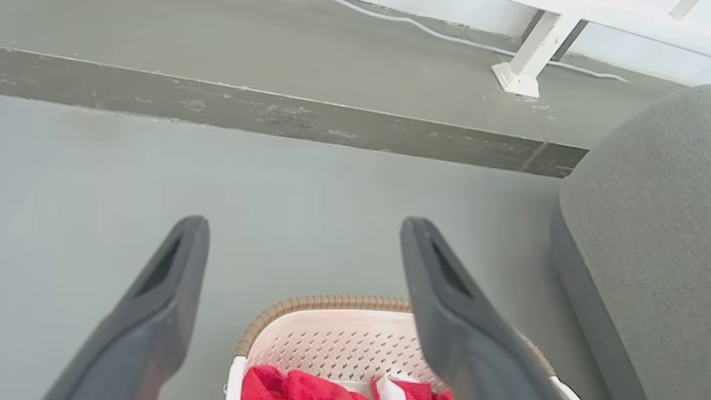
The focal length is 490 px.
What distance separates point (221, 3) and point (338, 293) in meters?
0.499

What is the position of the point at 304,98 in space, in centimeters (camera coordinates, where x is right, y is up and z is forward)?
(-7.1, 14.1, 67.3)

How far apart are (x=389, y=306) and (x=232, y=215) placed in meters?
0.258

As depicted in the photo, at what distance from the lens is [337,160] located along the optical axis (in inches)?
28.36

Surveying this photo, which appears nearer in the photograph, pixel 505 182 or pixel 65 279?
pixel 65 279

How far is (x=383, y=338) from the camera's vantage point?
44.6cm

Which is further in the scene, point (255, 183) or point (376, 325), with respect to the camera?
point (255, 183)

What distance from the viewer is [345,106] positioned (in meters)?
0.694

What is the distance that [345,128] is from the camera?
28.44 inches

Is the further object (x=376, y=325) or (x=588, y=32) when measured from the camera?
(x=588, y=32)

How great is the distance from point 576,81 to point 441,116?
0.410m

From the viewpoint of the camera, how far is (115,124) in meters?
0.611

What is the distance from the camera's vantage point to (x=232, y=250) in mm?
560

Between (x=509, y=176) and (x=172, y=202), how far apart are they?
21.56 inches

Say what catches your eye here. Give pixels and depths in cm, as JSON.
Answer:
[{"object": "white railing", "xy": [546, 33], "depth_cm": 83.0}]

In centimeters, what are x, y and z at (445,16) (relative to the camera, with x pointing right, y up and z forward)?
(17.5, 36.1, 99.3)

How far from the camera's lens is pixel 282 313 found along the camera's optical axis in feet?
1.251

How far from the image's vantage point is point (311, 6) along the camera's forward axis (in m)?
0.850
